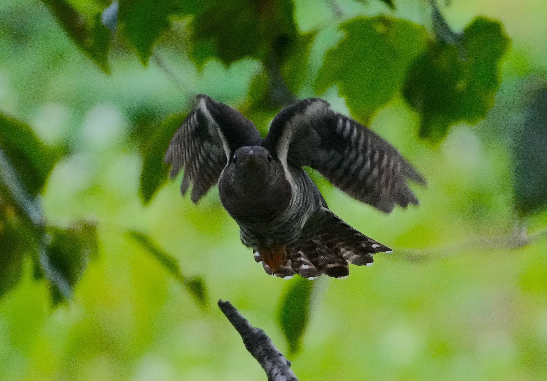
1. Please tell me how long the green leaf @ 457,78 is.
10.5 cm or so.
2. For this image, determine the depth of the green leaf @ 457,78.
Estimated at 67.2 cm.
